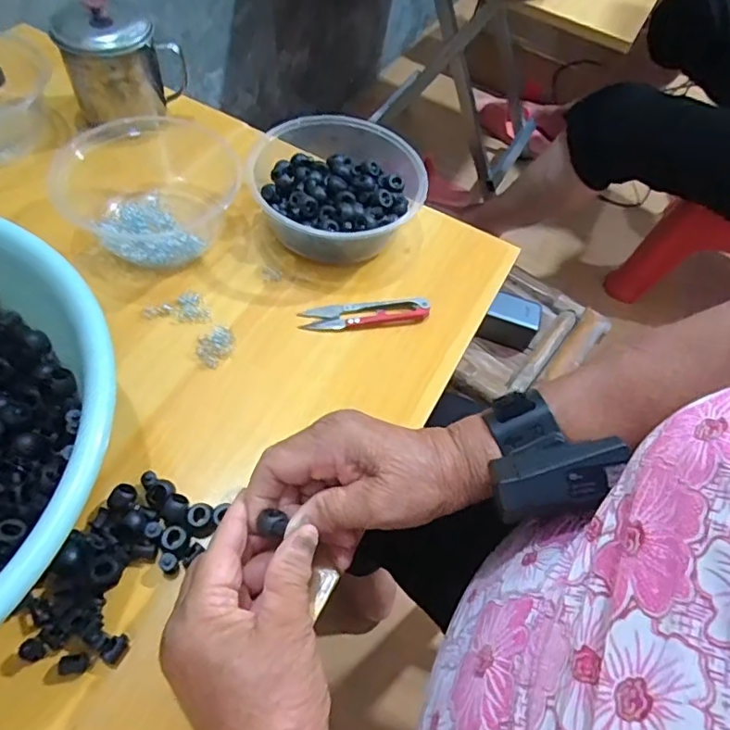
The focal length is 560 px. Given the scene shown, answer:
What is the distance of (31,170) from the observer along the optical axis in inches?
19.31

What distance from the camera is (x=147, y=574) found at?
1.089 feet

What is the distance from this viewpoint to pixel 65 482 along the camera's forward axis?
0.916 feet

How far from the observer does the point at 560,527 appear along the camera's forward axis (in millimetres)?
299

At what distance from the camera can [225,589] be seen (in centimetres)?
27.9

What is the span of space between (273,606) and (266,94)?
0.985 meters

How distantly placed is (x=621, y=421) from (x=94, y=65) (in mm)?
490

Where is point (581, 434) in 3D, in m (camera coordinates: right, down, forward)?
(0.122, 0.039, 0.318)

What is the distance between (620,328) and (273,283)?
2.974 feet

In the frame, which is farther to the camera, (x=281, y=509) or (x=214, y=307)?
(x=214, y=307)

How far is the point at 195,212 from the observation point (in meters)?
0.494

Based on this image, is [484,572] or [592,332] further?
[592,332]

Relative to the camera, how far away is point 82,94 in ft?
1.642

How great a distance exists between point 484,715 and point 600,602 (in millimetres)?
80

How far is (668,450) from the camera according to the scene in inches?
8.38

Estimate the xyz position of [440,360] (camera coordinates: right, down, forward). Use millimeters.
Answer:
(59, -3, 441)

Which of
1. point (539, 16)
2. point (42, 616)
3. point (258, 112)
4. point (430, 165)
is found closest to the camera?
point (42, 616)

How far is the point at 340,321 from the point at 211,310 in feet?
0.326

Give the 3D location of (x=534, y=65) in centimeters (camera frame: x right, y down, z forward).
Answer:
(42.1, -74.3, 139.6)

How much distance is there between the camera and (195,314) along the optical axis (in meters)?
0.431

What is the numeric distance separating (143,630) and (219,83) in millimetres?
884

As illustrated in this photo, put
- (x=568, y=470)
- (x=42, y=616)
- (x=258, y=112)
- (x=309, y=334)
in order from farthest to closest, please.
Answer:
(x=258, y=112) → (x=309, y=334) → (x=42, y=616) → (x=568, y=470)

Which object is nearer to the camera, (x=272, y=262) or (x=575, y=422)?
(x=575, y=422)
